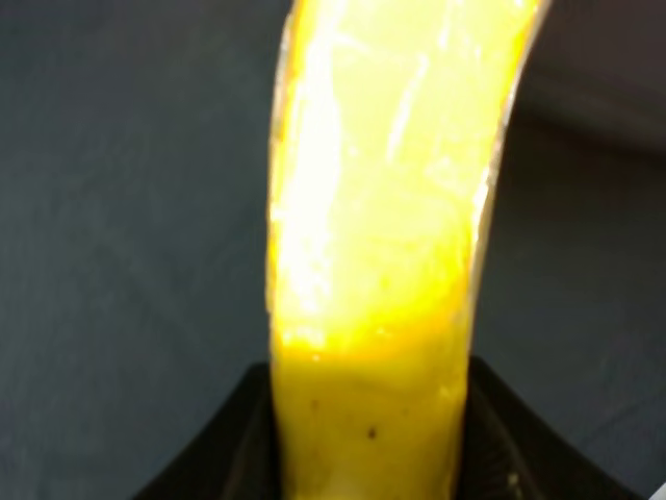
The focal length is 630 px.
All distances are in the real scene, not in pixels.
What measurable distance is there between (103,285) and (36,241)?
0.035 metres

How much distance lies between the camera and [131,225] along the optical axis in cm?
28.6

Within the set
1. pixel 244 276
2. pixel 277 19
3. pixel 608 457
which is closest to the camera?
pixel 277 19

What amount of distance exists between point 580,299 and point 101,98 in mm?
235

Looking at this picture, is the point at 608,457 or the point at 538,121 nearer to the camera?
the point at 538,121

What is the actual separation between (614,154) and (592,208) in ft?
0.084

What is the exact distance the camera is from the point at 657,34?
0.253 m

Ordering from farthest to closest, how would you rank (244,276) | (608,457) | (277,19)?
(608,457) > (244,276) > (277,19)

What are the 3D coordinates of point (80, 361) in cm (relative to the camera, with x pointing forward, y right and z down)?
(29.9, -11.8, 5.4)

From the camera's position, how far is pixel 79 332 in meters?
0.296

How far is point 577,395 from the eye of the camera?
310 mm

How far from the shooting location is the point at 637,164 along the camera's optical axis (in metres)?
0.284

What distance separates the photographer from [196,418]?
30.7 centimetres

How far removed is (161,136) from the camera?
0.279m

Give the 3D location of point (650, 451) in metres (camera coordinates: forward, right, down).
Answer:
(0.317, 0.158, 0.102)

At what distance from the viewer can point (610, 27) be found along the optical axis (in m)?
0.257

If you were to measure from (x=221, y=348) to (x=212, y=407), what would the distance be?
3.0cm

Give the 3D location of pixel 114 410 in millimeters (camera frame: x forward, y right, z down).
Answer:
(304, -104, 78)

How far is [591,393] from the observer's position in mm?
310

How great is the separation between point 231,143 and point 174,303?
7.9cm

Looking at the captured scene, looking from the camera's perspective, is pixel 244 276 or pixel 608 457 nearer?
pixel 244 276

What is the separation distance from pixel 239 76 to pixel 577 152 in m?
0.152
